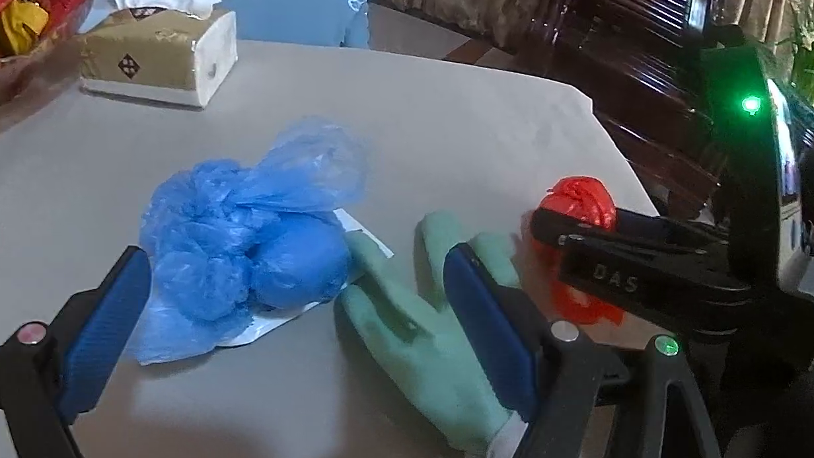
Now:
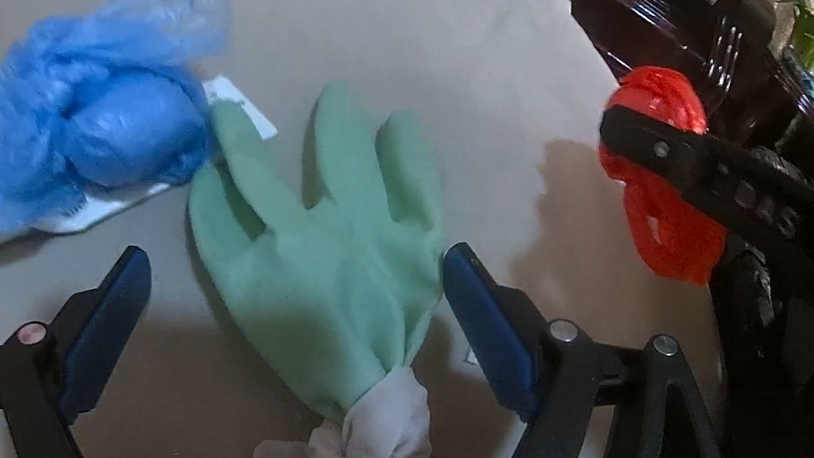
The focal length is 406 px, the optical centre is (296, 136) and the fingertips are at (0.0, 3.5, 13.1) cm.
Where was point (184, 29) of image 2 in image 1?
[326, 177]
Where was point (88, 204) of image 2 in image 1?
[256, 322]
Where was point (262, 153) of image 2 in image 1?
[395, 275]
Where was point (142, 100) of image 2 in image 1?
[313, 241]
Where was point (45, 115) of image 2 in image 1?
[234, 256]
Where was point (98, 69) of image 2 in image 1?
[273, 216]
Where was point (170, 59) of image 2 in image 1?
[325, 206]
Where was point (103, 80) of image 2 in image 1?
[277, 225]
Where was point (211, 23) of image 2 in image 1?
[350, 172]
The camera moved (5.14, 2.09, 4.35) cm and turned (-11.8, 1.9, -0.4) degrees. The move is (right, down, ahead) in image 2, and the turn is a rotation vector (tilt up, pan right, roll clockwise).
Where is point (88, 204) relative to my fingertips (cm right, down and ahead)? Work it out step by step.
Match in image 1: (256, 322)
Lens distortion: too large to triangulate
Depth ≈ 13.1 cm
Right of the camera ≈ -7.5 cm
Down from the camera ≈ 2.5 cm
Offset = (right, down, depth) - fingertips = (-7.5, 2.5, 13.1) - (0.0, 3.5, 13.1) = (-7.5, -1.0, 0.0) cm
Between the fingers? no
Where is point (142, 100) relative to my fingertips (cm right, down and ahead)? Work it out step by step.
Match in image 1: (313, 241)
Lens distortion: small
Corrected for the turn = (313, 241) rotated by (11.8, -1.9, 0.4) degrees = (299, 155)
Shift in x = 299 - 142 = 157 px
Pixels from centre = 299 - 296 = 3 px
Depth = (focal length * move right - pixels from centre * move ahead) / shift = (406 * 5.14 - 3 * 4.35) / 157 = (2086.84 - 13.05) / 157 = 2073.79 / 157 = 13.2 cm
Right of the camera ≈ -5.3 cm
Down from the camera ≈ -1.2 cm
Offset = (right, down, depth) - fingertips = (-5.3, -1.2, 13.2) - (0.0, 3.5, 13.1) = (-5.3, -4.7, 0.1) cm
Between the fingers? no
